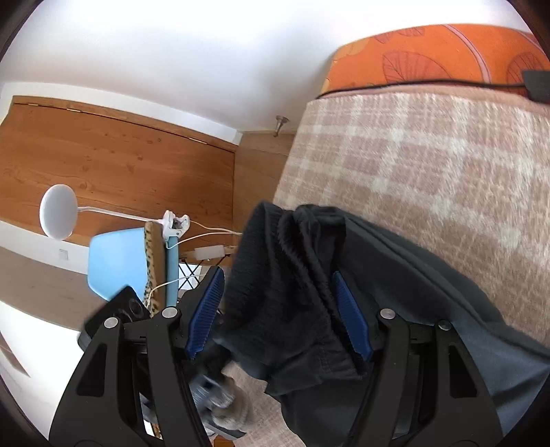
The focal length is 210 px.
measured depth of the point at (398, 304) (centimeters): 9.2
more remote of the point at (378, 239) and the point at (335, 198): point at (335, 198)
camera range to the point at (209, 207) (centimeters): 124.9
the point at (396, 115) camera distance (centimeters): 13.0
